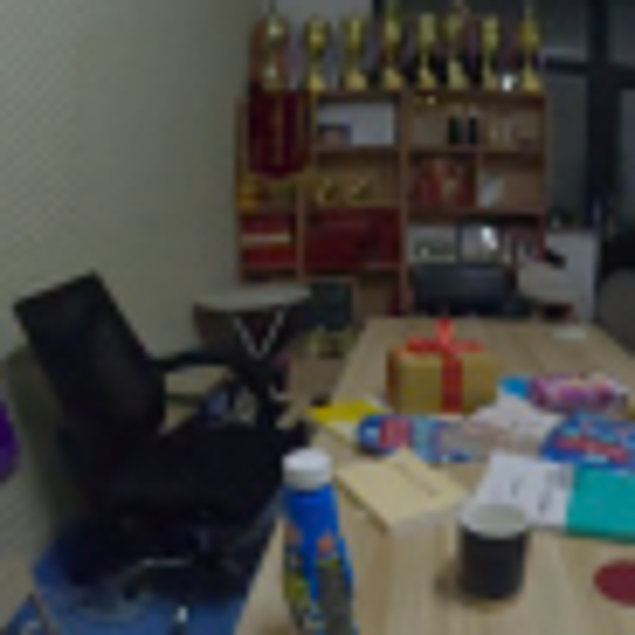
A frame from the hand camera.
The distance from the camera to the upright bluish container at (320,534) is 0.52 metres.
As far as I can tell, the surface at (355,548) is 0.75 metres from the camera.
Of the surface at (162,348) and the surface at (100,314), the camera is closer to the surface at (100,314).
